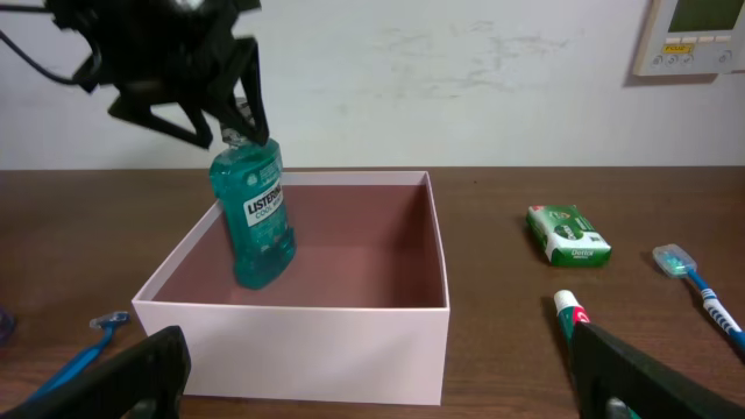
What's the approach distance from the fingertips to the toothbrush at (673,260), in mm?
246 mm
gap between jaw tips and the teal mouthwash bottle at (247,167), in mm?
251 mm
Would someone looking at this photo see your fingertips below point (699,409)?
No
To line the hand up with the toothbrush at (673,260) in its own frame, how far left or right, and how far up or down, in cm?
Right by 30 cm, down by 13 cm
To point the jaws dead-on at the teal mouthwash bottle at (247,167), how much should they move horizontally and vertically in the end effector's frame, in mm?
Left by 103 mm, down by 28 mm
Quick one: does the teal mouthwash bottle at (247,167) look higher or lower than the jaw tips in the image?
Higher
